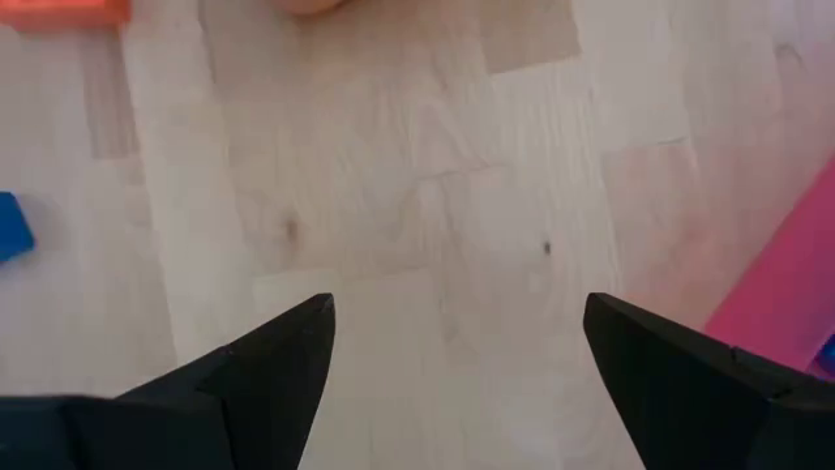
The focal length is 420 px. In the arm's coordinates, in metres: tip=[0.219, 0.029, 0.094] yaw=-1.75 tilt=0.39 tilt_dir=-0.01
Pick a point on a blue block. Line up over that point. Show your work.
Blue block: pixel (16, 234)
Where the gripper would land: (455, 278)
Offset right in the picture: about -0.226 m
Offset up in the picture: about 0.023 m
Picture right, in the arm's axes = (cos(yaw), sin(yaw)) = (cos(-1.75), sin(-1.75)) = (-0.178, -0.984)
Picture up, in the arm's axes = (-sin(yaw), cos(yaw)) = (0.984, -0.178)
Move = offset right * picture right + offset up * picture up = -0.226 * (-0.178, -0.984) + 0.023 * (0.984, -0.178) = (0.063, 0.218) m
New position = tip + move = (0.219, 0.029) + (0.063, 0.218) = (0.282, 0.247) m
Length of the move = sqrt(0.063^2 + 0.218^2) = 0.227 m
Already lined up (within 0.02 m)? 0.227 >= 0.02, so no
